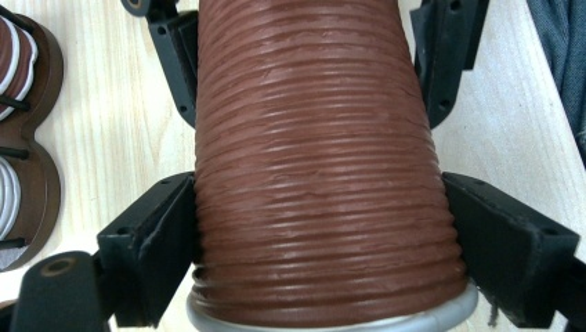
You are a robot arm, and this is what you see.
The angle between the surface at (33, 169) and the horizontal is 7°.
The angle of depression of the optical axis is 77°.
